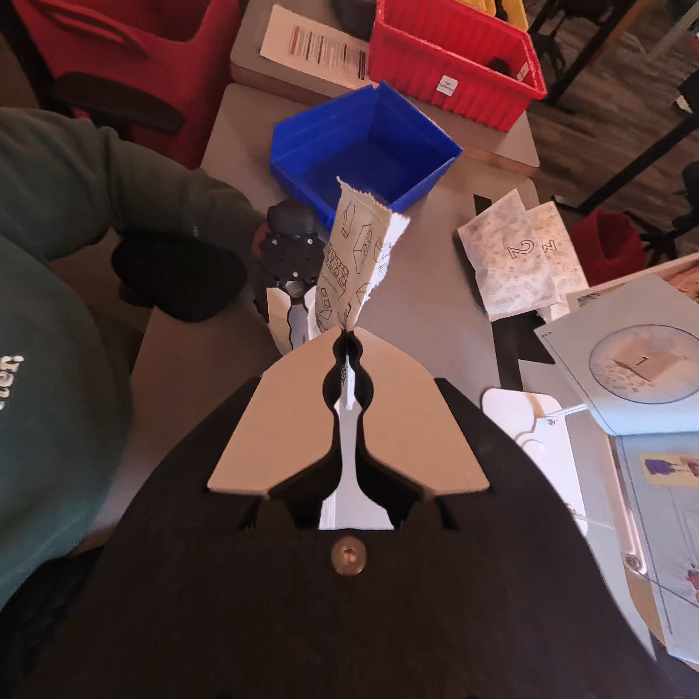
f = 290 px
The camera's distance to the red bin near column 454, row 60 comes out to 62.1 cm.
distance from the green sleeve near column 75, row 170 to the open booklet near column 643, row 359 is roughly 61.9 cm
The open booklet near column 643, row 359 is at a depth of 29.0 cm.
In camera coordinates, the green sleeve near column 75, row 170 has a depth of 31.5 cm.
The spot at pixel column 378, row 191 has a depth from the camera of 59.7 cm.
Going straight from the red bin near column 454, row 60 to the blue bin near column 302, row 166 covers 41.3 cm.
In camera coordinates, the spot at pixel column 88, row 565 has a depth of 28.4 cm.
